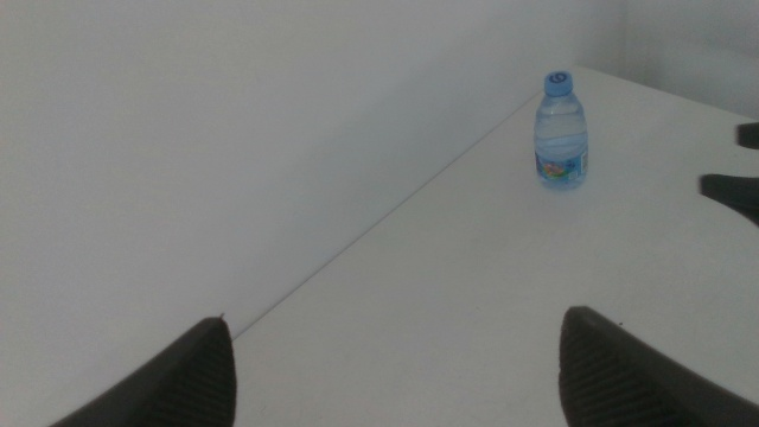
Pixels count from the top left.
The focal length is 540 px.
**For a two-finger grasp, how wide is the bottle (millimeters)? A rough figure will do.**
62

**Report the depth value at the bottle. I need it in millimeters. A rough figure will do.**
641

